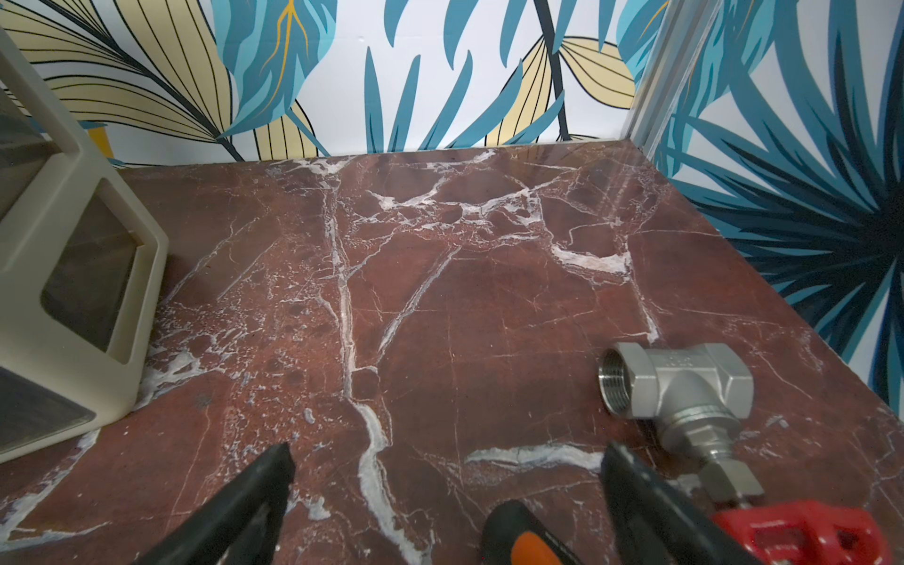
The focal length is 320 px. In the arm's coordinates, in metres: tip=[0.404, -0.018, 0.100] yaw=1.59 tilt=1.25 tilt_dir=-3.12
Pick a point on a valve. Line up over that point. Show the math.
Valve: pixel (675, 386)
Going straight down, the gripper lands at: (446, 522)
Offset right in the picture ≈ 0.116 m
Offset up in the picture ≈ 0.048 m
Picture right, in the arm's axes = (cos(yaw), sin(yaw)) = (cos(1.59), sin(1.59)) = (-0.019, 1.000)
Picture up, in the arm's axes = (-sin(yaw), cos(yaw)) = (-1.000, -0.019)
Move = offset right × picture right + offset up × picture up = 0.116 × (-0.019, 1.000) + 0.048 × (-1.000, -0.019) = (-0.050, 0.115) m
Goal = tip + move = (0.404, -0.018) + (-0.050, 0.115) = (0.354, 0.097) m
Length of the move = √((-0.050)² + 0.115²) = 0.125 m
Lined up already (within 0.02 m)? 0.125 ≥ 0.02, so no
